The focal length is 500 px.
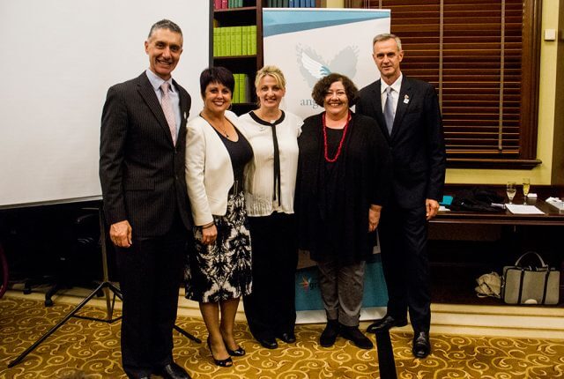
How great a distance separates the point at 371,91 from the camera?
2.71 metres

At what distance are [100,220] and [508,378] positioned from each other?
230 cm

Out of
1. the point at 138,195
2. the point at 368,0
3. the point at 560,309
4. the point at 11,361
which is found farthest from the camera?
the point at 368,0

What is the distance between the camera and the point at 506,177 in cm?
377

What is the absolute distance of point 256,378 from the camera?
92.4 inches

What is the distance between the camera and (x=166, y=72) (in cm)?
212

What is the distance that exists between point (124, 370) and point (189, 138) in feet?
3.52

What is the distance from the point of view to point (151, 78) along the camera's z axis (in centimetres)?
211

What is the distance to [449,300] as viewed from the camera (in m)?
3.34

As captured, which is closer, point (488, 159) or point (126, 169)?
point (126, 169)

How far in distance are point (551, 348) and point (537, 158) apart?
162 cm

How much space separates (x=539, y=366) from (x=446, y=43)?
2.34 meters

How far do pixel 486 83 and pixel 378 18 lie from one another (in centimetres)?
118

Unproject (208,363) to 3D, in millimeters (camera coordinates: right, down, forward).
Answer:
(-371, 877, 2514)

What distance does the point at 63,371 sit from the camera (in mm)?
2439

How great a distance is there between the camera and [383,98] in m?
2.69

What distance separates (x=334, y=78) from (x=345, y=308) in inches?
47.8

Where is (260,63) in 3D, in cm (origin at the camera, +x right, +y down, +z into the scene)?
(-17, -97, 383)

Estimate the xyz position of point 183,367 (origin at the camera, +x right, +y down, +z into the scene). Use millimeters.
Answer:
(-488, 886, 2477)

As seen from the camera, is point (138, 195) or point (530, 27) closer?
point (138, 195)

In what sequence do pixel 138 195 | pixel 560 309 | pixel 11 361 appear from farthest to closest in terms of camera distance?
1. pixel 560 309
2. pixel 11 361
3. pixel 138 195

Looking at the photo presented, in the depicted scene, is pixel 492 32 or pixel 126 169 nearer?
pixel 126 169

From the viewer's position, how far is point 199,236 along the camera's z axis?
7.59ft
